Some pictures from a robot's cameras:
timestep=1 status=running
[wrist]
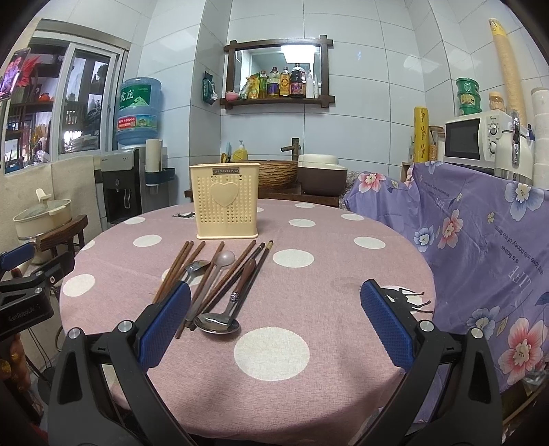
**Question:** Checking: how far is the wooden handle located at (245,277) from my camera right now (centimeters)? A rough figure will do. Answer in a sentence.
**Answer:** The camera is 29 cm from the wooden handle located at (245,277).

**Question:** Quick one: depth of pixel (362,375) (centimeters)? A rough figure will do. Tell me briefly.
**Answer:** Looks like 14 cm.

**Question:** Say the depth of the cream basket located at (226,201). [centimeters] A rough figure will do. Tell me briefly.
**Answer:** 42 cm or so.

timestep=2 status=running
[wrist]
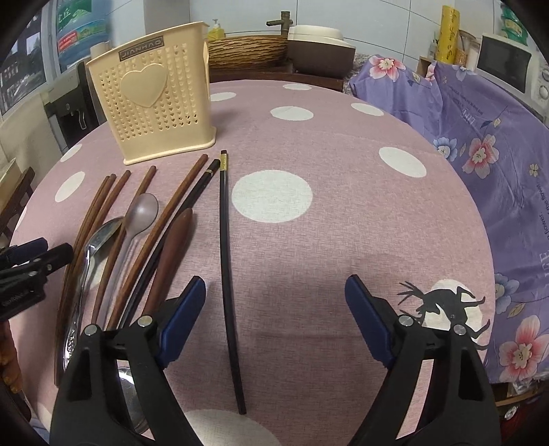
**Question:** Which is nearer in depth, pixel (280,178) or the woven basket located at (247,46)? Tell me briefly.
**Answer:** Pixel (280,178).

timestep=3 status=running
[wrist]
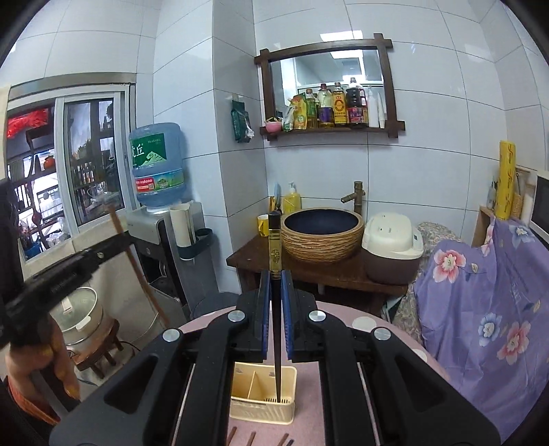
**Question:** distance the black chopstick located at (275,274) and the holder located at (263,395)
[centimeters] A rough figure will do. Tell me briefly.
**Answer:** Roughly 37 cm.

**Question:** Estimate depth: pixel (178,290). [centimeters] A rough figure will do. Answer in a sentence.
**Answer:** Its depth is about 92 cm.

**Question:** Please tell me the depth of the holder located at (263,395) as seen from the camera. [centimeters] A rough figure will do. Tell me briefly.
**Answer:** Maybe 31 cm.

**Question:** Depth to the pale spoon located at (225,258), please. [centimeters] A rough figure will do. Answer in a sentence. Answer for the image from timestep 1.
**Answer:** It's 33 cm away.

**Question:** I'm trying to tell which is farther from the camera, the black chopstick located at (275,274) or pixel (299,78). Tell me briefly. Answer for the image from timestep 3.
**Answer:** pixel (299,78)

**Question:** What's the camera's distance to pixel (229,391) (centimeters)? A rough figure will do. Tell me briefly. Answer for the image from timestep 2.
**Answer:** 9 cm or so.

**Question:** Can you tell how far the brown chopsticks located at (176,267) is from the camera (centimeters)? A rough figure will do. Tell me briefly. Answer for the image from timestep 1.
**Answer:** Looks like 31 cm.

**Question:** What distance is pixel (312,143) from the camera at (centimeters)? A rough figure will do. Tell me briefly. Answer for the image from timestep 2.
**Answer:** About 25 cm from the camera.

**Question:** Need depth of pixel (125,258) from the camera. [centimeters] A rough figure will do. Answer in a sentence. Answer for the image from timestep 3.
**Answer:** That's 92 cm.

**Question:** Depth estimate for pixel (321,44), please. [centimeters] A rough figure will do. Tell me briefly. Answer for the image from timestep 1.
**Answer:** Around 104 cm.

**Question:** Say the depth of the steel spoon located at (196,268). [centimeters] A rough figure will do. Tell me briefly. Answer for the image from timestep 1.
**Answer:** Looks like 30 cm.

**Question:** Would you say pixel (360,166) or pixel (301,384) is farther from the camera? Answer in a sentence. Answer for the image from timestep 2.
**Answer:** Pixel (360,166) is the more distant one.

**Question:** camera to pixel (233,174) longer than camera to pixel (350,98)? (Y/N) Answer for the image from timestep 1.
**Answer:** N.

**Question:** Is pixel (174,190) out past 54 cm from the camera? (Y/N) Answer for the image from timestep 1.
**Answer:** Y.

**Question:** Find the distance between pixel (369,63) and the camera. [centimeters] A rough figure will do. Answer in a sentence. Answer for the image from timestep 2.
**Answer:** Its depth is about 53 cm.

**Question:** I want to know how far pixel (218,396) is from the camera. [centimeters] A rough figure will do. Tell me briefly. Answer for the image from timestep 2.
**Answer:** 8 cm.

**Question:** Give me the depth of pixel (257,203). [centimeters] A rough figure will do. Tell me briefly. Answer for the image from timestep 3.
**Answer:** Approximately 119 cm.

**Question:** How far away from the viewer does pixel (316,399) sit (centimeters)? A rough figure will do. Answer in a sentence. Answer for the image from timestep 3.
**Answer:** It's about 32 cm away.

